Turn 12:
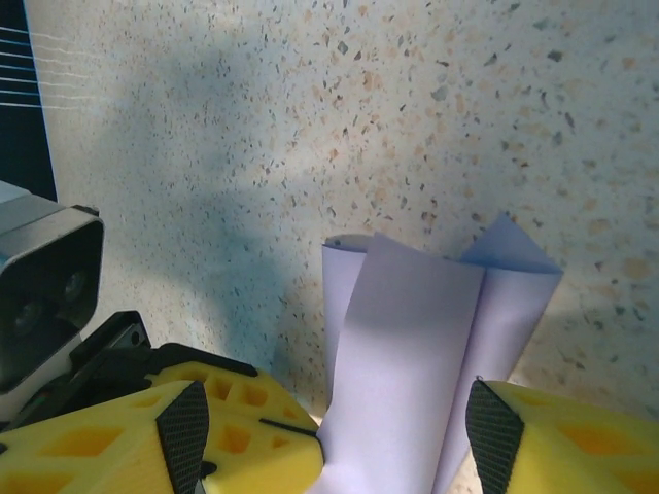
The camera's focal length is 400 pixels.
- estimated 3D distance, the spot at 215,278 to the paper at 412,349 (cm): 14.0
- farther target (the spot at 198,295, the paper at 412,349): spot at 198,295
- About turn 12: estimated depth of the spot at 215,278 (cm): 21.7
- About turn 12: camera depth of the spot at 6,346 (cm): 10.5
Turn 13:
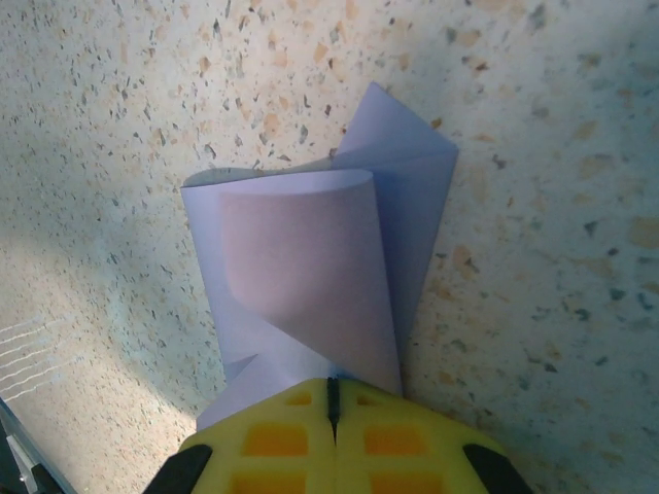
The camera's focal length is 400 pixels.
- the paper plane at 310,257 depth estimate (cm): 8.2
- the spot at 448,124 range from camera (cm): 6.1
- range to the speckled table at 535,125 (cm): 5.3
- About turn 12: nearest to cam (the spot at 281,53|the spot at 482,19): spot at 482,19
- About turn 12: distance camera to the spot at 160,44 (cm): 23.0
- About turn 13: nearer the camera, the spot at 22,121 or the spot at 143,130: spot at 143,130
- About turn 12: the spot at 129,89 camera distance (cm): 28.0
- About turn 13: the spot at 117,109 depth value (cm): 12.2
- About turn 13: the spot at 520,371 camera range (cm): 6.5
